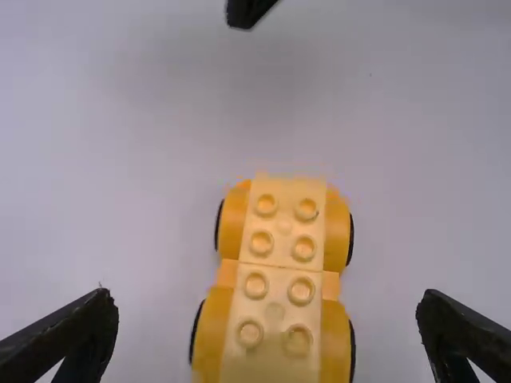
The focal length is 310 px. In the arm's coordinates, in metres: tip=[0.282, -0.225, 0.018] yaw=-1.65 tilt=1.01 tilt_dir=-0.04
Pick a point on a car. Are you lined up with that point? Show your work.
Car: at (283, 280)
Where the gripper would land if lowered straight down: (266, 318)
Gap right in the image ≈ 0.006 m
Gap up in the image ≈ 0.014 m
Image right, in the arm's axes = (cos(yaw), sin(yaw)) = (cos(-1.65), sin(-1.65)) = (-0.079, -0.997)
Image up, in the arm's axes = (-sin(yaw), cos(yaw)) = (0.997, -0.079)
Move = gap right × image right + gap up × image up = 0.006 × (-0.079, -0.997) + 0.014 × (0.997, -0.079) = (0.013, -0.007) m
Target = tip + move = (0.282, -0.225) + (0.013, -0.007) = (0.295, -0.232) m
Distance to move = √(0.013² + (-0.007)²) = 0.015 m
Lined up (within 0.02 m)? 0.015 < 0.02, so yes
